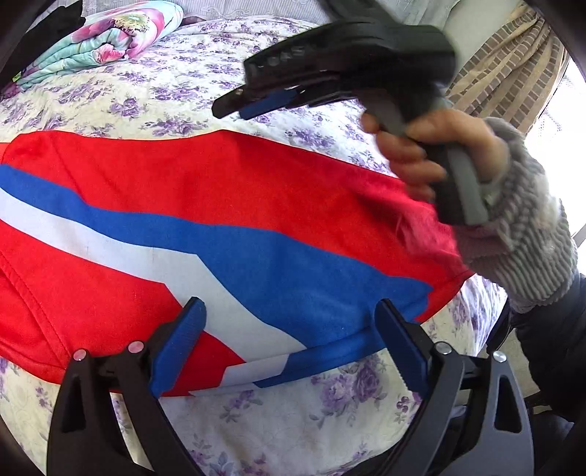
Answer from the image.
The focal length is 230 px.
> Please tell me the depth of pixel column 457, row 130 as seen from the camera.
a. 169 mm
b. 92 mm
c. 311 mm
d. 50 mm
b
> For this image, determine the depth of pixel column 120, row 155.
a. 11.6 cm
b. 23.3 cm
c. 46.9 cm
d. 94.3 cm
a
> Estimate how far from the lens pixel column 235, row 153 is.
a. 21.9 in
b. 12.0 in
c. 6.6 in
c
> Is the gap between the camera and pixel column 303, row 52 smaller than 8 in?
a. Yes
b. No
a
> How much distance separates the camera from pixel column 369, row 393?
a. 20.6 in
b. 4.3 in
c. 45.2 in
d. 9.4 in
b
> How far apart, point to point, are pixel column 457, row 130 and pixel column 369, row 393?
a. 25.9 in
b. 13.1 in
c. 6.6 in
c
